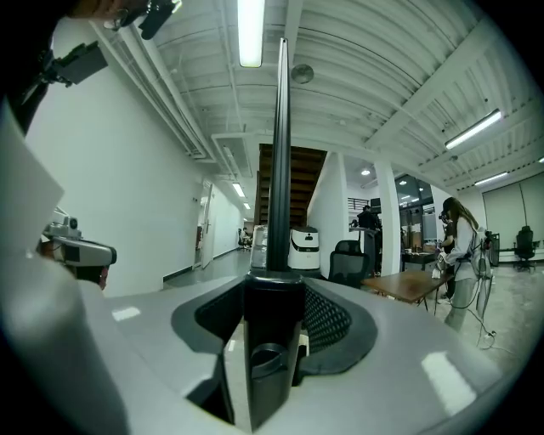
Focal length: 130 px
distance the surface at [197, 129] to the surface at [348, 260]: 2.63 m
front-most of the surface at [348, 260], the surface at [250, 213]: the surface at [348, 260]
nearer to lens (the surface at [303, 108] / the surface at [242, 213]): the surface at [303, 108]
dist the surface at [170, 150] to the surface at [303, 108]: 2.09 m
depth at the surface at [197, 129]: 1.45 m
